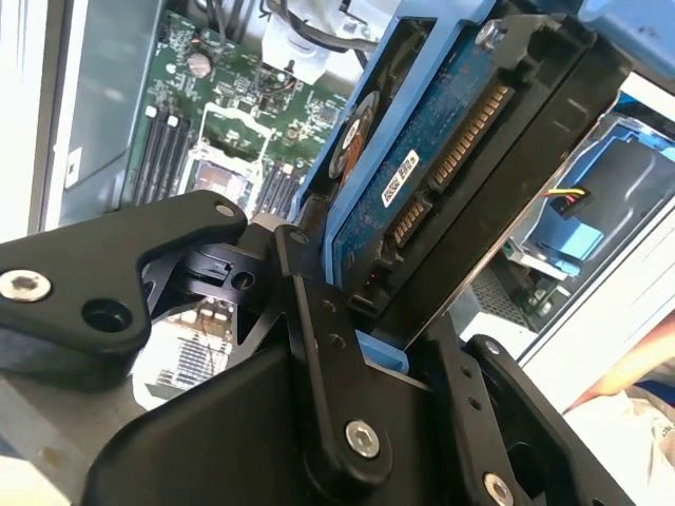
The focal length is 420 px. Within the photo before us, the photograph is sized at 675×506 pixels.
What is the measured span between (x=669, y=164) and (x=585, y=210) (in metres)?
0.066

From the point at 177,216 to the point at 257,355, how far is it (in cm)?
3.9

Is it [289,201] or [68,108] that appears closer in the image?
[68,108]

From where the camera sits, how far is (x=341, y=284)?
0.369 ft

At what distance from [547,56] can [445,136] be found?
0.024 m

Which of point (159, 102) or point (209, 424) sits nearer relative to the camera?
point (209, 424)

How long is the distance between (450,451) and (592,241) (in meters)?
0.302

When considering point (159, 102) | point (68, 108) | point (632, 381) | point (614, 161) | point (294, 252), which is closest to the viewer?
point (294, 252)

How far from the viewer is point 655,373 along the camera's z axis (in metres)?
1.068

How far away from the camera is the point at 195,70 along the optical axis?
0.384 metres

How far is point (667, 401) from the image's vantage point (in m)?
1.011

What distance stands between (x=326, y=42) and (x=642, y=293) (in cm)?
54.7

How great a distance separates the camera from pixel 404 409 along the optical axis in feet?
0.286

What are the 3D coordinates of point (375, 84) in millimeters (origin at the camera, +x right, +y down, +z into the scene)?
(15, -61, 152)

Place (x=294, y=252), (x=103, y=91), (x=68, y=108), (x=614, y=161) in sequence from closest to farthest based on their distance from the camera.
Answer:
(x=294, y=252), (x=68, y=108), (x=103, y=91), (x=614, y=161)

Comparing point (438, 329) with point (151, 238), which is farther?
point (438, 329)

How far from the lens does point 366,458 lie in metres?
0.063

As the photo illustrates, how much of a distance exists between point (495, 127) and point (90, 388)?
0.088 metres

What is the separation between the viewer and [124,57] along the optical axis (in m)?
0.323

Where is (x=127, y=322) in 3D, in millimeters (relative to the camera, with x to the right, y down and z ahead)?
(-35, 12, 69)

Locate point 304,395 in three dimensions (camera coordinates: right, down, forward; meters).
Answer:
(-0.005, 0.025, 0.072)

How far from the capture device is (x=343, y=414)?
6.8cm

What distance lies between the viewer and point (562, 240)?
0.326m
